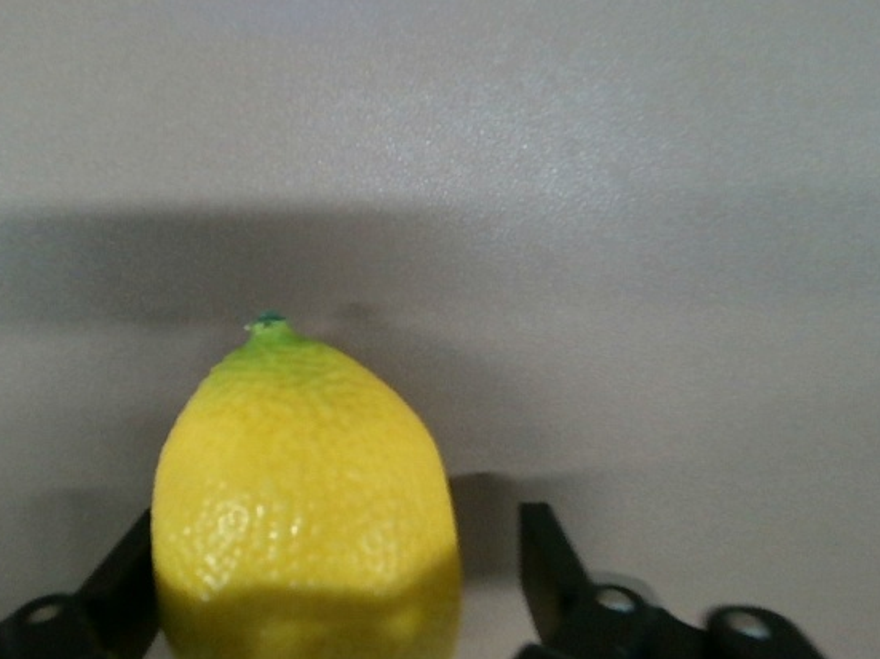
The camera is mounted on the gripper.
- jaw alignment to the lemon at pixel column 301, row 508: Left: 0.2 inches, up: 1.1 inches
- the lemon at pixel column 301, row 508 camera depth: 4.4 inches
